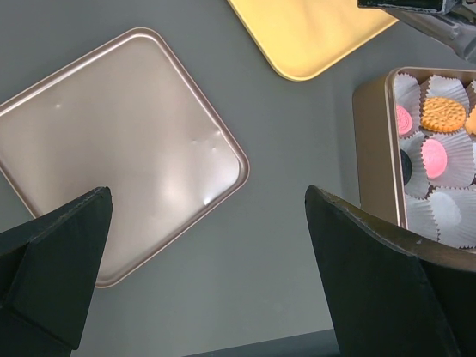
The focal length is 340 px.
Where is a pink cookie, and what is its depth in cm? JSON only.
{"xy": [435, 155], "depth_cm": 35.5}
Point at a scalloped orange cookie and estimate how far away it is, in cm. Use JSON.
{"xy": [444, 116], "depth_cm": 36.2}
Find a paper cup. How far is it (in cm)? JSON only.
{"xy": [421, 223], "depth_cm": 34.3}
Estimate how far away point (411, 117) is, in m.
0.361
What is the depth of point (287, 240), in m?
0.341
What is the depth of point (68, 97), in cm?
31.2
